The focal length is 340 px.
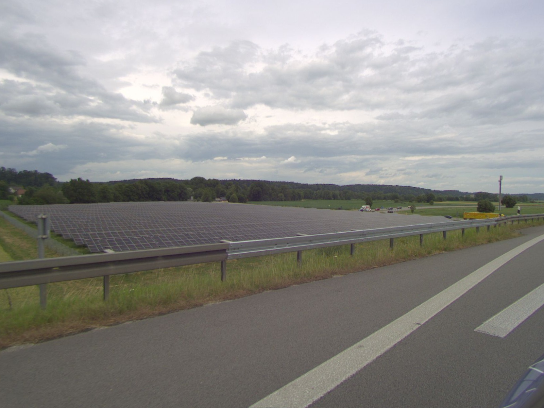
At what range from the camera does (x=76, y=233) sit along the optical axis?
209 ft

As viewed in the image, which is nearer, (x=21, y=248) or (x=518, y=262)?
(x=518, y=262)

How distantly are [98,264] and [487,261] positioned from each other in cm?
5081

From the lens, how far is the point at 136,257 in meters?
44.0

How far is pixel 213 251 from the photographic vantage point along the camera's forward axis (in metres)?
61.5

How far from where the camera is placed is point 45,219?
4698 mm

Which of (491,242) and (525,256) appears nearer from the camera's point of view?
(525,256)

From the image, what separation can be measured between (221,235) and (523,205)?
4885 cm

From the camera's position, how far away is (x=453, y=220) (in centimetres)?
1211

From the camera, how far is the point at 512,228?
18.7 meters

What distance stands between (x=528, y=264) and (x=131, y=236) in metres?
61.4

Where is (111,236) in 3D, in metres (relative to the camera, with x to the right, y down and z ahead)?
(-28.16, 5.47, 58.99)

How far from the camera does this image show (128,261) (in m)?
50.8

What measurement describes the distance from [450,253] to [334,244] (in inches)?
162

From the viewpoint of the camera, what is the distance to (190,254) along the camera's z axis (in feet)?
192

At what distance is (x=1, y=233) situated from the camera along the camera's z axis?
78.6 meters

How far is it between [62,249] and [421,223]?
188ft

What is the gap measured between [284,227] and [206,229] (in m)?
17.3

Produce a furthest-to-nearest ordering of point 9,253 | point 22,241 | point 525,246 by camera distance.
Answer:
point 22,241 → point 9,253 → point 525,246

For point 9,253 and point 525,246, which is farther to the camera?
point 9,253

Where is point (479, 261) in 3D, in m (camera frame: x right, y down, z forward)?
(5.12, 1.38, 8.40)

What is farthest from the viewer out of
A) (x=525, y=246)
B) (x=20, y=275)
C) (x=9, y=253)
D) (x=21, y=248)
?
(x=21, y=248)

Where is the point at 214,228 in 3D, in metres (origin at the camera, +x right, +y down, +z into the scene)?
(-12.54, 5.08, 73.43)
